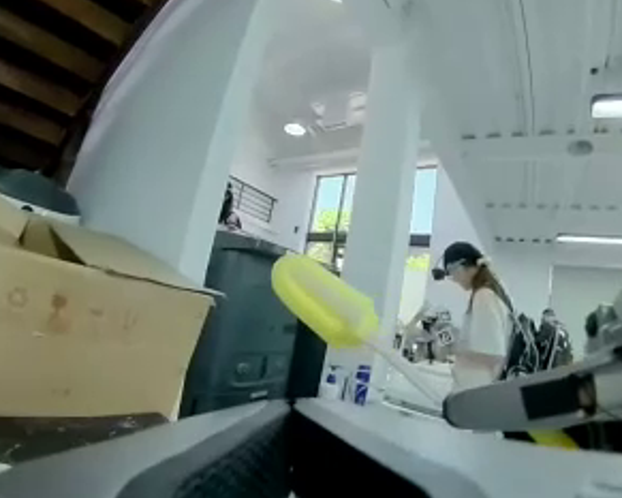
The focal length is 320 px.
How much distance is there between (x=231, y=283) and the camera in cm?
109.5

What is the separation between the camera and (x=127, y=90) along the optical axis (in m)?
1.619

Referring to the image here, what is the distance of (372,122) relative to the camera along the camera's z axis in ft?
5.255

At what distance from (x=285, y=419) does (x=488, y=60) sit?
8.355 ft

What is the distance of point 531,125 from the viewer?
239.0 centimetres

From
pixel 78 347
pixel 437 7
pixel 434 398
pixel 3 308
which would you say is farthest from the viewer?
pixel 437 7

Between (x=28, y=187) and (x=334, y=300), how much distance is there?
4.484 feet

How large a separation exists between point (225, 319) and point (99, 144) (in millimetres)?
1450

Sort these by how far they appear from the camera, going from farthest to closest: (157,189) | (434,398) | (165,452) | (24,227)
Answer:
(157,189), (24,227), (434,398), (165,452)

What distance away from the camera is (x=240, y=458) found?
77 millimetres

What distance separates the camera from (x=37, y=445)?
0.315m

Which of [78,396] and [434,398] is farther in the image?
[78,396]

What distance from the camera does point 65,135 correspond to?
1.696m

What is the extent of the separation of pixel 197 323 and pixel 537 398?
57.4 cm

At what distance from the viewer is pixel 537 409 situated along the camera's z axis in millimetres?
151

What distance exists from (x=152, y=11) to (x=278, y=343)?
1.746 meters

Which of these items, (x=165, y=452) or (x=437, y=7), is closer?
(x=165, y=452)

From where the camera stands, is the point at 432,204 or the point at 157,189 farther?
the point at 432,204

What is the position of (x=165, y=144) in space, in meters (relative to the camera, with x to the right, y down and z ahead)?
(-0.520, -0.379, 1.058)

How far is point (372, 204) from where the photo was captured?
1499mm

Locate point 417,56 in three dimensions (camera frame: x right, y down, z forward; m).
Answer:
(0.645, -1.121, 1.694)

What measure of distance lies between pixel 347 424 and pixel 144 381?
22.70 inches

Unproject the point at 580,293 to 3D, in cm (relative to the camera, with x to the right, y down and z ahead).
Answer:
(424.2, 72.4, 434.1)
